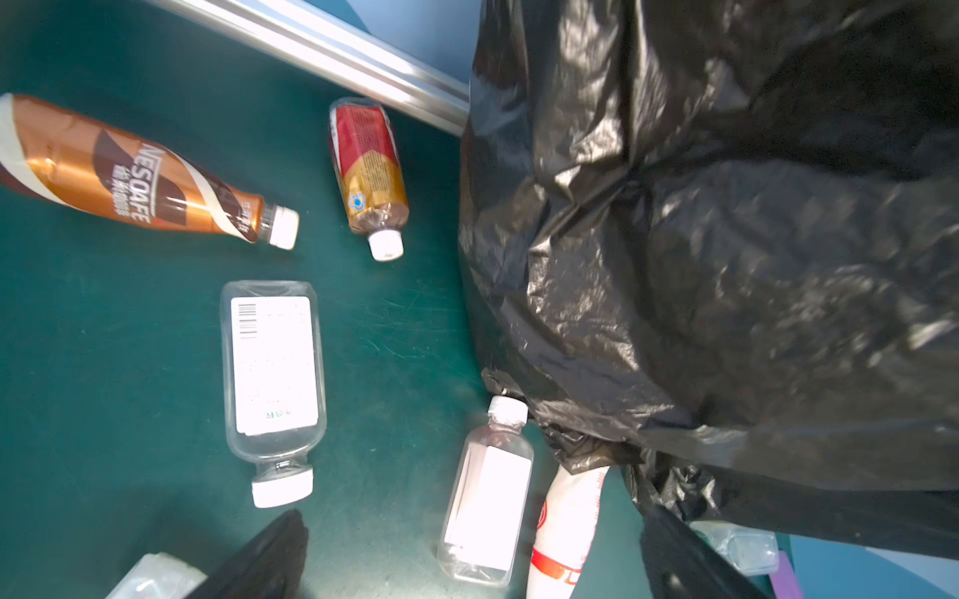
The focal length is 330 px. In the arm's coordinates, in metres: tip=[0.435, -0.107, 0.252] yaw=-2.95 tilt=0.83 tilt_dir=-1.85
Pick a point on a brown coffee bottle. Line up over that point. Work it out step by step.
Brown coffee bottle: at (130, 171)
Going straight down, the gripper lands at: (351, 449)
Gap right in the picture ≈ -0.160 m
Gap up in the picture ≈ 0.174 m
Picture right, in the arm's axes = (cos(yaw), sin(yaw)) = (cos(-2.95), sin(-2.95)) = (-0.982, -0.190)
Picture up, in the arm's axes = (-sin(yaw), cos(yaw)) = (0.190, -0.982)
Move = gap right * picture right + gap up * picture up = -0.160 * (-0.982, -0.190) + 0.174 * (0.190, -0.982) = (0.190, -0.140) m
New position = tip + move = (0.435, -0.107) + (0.190, -0.140) = (0.625, -0.247) m
Distance to move = sqrt(0.190^2 + (-0.140)^2) = 0.236 m
Lined up to begin with (within 0.02 m)? 0.236 >= 0.02, so no
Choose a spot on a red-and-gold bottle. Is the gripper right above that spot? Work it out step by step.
Red-and-gold bottle: at (368, 171)
Going straight down, the gripper lands at: (351, 449)
Gap right in the picture ≈ -0.012 m, after correcting for the viewing angle (in raw pixels, the point is right of the landing spot)
Gap up in the picture ≈ 0.225 m
Picture right, in the arm's axes = (cos(yaw), sin(yaw)) = (cos(-2.95), sin(-2.95)) = (-0.982, -0.190)
Picture up, in the arm's axes = (-sin(yaw), cos(yaw)) = (0.190, -0.982)
Move = gap right * picture right + gap up * picture up = -0.012 * (-0.982, -0.190) + 0.225 * (0.190, -0.982) = (0.055, -0.219) m
New position = tip + move = (0.435, -0.107) + (0.055, -0.219) = (0.490, -0.326) m
Distance to move = sqrt(0.055^2 + (-0.219)^2) = 0.226 m
Lined up (within 0.02 m)? 0.226 >= 0.02, so no
